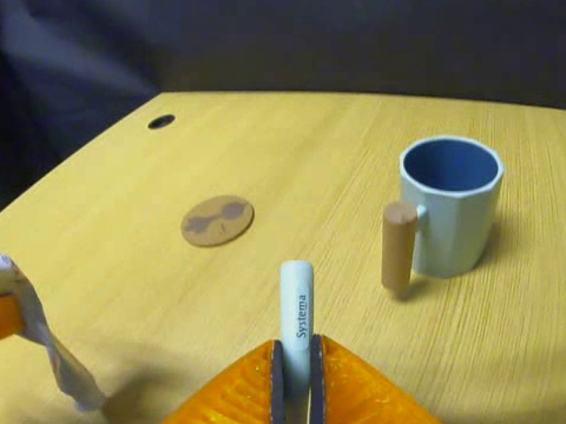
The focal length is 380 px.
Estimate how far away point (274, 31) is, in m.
0.57
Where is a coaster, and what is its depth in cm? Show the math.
Pixel: (217, 218)
Edge pixels: (183, 237), (250, 204)
Size in the image = √((250 − 183)² + (237 − 204)²) = 75 px
True size ≈ 8.5 cm
Distance = focal length × true size ÷ size in the image = 380 × 8.5 ÷ 75 = 43.1 cm
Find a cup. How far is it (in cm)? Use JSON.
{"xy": [438, 220], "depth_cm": 25.3}
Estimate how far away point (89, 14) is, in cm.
56.8
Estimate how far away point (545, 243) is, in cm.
28.7
